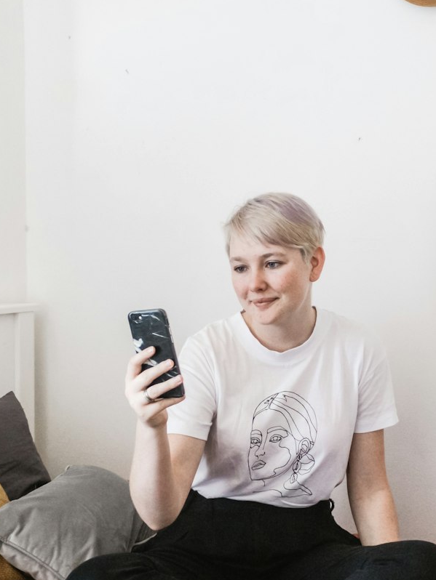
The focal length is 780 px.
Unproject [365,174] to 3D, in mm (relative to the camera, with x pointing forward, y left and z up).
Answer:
(1888, -356, 279)

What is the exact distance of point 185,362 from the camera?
1.45 metres

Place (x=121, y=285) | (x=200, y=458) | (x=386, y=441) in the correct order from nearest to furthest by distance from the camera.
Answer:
1. (x=200, y=458)
2. (x=386, y=441)
3. (x=121, y=285)

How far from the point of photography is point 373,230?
6.19ft

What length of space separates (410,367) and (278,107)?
2.41 feet

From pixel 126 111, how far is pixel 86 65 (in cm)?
20

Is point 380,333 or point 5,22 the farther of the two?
point 5,22

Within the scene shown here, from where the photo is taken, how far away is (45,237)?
2417 mm

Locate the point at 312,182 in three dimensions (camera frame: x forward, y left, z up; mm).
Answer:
(1960, -238, 269)

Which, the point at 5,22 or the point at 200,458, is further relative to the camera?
the point at 5,22

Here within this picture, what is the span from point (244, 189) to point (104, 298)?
554mm

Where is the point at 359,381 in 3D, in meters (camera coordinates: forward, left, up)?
(1.51, -0.27, -0.18)

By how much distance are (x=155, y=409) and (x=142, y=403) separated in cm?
2

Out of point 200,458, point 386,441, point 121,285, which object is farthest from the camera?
point 121,285

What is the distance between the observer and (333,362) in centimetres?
151

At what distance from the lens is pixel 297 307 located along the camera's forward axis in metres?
1.45

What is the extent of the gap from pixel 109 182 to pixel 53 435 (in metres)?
0.79

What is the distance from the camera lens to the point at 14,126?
2398mm

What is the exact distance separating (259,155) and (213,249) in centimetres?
28

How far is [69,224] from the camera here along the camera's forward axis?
2.37 metres

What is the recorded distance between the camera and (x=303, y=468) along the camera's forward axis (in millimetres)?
1440

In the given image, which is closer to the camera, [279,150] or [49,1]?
[279,150]

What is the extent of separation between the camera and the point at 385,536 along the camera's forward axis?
1444mm
